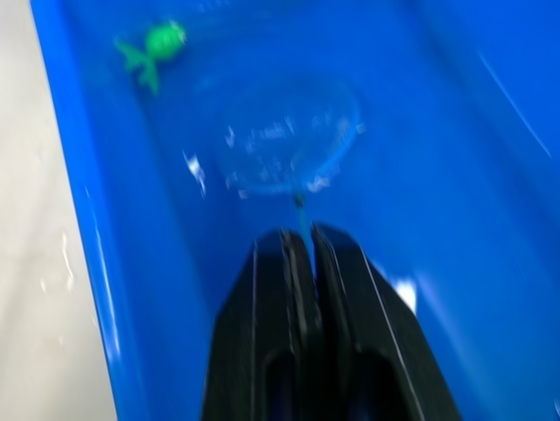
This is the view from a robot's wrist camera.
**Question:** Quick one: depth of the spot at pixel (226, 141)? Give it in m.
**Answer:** The camera is 0.156 metres from the spot at pixel (226, 141).

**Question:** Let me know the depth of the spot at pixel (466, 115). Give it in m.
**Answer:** It's 0.162 metres away.

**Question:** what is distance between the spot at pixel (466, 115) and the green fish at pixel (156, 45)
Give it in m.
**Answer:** 0.152 metres

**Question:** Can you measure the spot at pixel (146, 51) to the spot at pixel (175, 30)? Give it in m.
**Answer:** Straight line: 0.018 metres.

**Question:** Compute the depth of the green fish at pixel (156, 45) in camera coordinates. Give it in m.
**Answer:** Maybe 0.165 metres.

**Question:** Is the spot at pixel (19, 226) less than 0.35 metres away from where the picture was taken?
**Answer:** Yes

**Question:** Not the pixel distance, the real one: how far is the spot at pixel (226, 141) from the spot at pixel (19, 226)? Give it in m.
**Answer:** Around 0.115 metres.

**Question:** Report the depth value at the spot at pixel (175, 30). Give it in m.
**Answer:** 0.168 metres, roughly.

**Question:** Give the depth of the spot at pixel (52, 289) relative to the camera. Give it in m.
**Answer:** 0.158 metres.

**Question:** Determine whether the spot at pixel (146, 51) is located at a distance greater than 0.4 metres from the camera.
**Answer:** No

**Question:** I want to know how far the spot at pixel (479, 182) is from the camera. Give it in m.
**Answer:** The spot at pixel (479, 182) sits about 0.152 metres away.

